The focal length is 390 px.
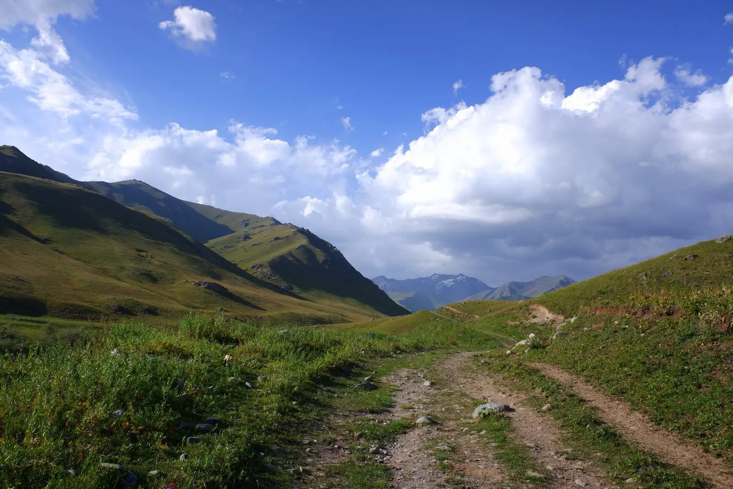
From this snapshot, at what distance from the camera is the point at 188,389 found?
10969mm

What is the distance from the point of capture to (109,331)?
1655 cm

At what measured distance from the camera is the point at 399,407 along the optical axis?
1417 centimetres

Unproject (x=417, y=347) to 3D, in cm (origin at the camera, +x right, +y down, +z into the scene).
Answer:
(381, 775, 2969)

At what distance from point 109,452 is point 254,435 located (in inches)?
119

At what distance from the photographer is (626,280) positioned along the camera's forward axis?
3950 cm

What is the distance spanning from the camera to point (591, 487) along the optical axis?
793 centimetres

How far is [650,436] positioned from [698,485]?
2725 mm

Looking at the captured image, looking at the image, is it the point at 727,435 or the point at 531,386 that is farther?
the point at 531,386

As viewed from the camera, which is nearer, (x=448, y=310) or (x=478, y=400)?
(x=478, y=400)

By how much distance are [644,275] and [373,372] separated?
1324 inches

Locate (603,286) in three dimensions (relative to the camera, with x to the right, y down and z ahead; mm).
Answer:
(24384, 4296, 40688)

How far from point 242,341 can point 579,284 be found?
40.3 m

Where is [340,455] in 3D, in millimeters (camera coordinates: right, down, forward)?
(-642, 5148, 9625)

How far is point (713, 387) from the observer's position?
1120 centimetres

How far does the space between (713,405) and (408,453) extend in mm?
8205

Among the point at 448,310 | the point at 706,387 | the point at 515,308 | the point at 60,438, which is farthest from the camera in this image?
the point at 448,310

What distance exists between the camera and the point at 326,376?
16562mm

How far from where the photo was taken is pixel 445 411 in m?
13.9

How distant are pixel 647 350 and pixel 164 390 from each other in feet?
54.5

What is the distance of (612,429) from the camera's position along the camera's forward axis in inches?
421

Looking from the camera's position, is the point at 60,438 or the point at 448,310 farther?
the point at 448,310

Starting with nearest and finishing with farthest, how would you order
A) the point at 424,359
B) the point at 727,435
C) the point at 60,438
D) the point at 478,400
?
the point at 60,438 → the point at 727,435 → the point at 478,400 → the point at 424,359
